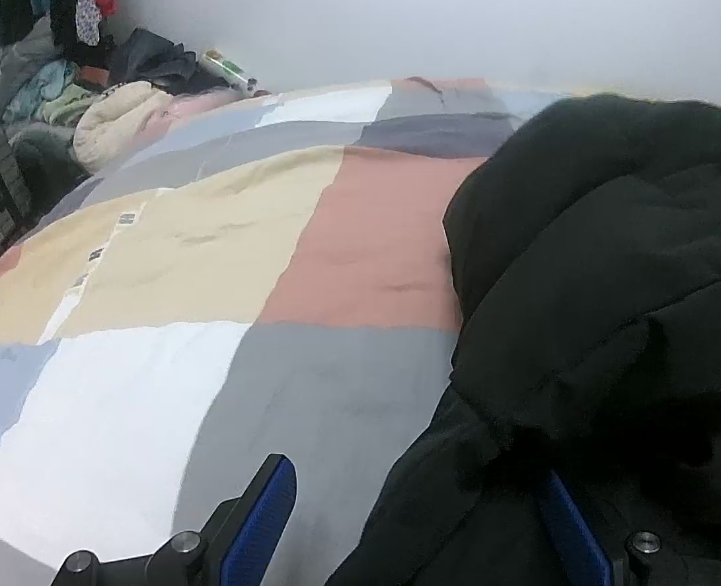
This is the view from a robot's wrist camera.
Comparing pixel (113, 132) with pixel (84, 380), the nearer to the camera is pixel (84, 380).
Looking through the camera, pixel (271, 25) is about 55.5 inches away.
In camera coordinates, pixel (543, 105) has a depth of 19.5 inches.
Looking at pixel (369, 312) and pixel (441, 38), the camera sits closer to pixel (369, 312).
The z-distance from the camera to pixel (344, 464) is 5.8 inches.
